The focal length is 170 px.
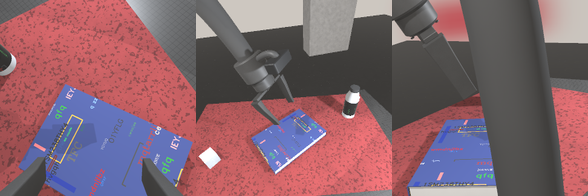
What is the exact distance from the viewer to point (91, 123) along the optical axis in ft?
0.850

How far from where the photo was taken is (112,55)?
309mm

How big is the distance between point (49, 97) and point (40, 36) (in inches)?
4.98

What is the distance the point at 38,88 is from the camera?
1.001ft

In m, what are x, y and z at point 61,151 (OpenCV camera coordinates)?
(-0.052, 0.077, 0.252)

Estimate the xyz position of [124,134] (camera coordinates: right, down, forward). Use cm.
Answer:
(3.9, 5.3, 25.0)

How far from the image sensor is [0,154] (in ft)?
0.917

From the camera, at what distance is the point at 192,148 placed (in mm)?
254

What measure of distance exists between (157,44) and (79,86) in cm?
15.8

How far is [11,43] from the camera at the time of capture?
0.337 m

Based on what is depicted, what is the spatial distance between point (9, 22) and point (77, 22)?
0.459 feet

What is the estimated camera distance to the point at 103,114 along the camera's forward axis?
0.261 metres

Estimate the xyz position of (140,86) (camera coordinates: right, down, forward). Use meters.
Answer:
(0.070, -0.019, 0.288)

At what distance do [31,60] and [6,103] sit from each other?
0.089 m

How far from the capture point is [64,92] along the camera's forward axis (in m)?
0.277

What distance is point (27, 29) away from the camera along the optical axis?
0.343 meters
